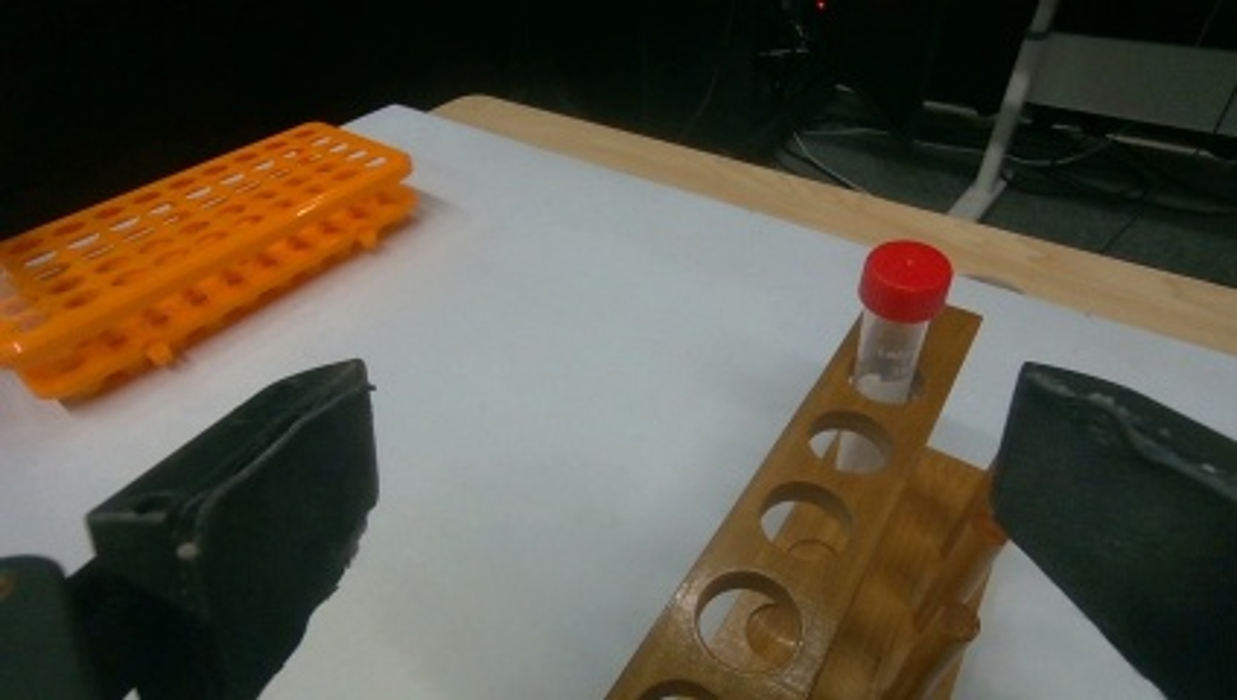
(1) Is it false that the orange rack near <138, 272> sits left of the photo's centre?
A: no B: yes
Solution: A: no
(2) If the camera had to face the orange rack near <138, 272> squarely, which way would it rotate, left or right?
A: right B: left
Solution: B: left
